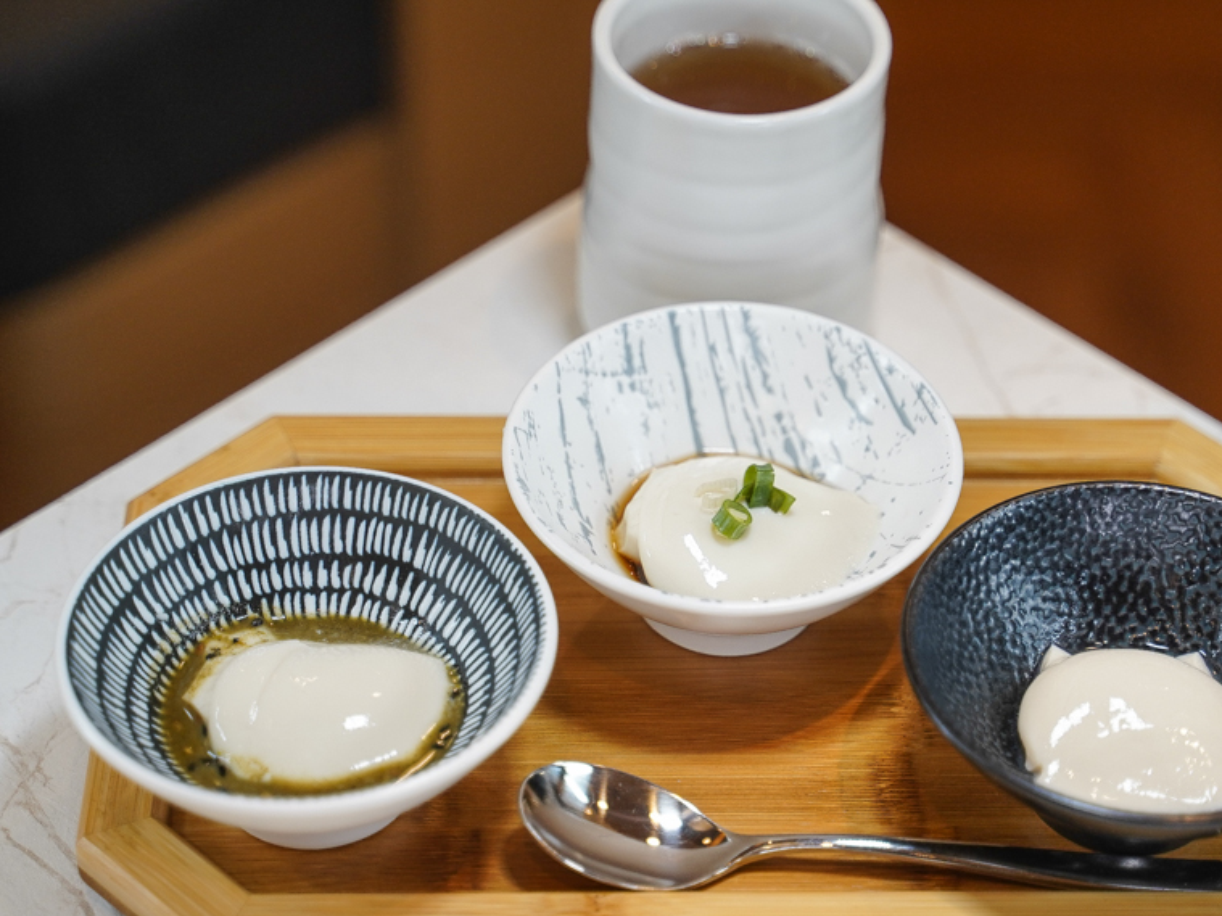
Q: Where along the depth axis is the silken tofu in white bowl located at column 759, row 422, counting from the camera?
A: 22.9 inches.
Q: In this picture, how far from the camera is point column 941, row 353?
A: 26.4 inches.
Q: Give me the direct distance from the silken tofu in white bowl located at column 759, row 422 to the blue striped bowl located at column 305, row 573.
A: 5.2 inches.
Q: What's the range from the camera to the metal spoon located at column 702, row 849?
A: 19.3 inches.
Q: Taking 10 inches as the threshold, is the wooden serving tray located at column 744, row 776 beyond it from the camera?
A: Yes.
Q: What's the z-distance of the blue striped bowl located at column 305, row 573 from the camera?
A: 20.6 inches.
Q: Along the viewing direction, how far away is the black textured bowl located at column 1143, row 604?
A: 21.1 inches.
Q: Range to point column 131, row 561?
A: 19.7 inches.
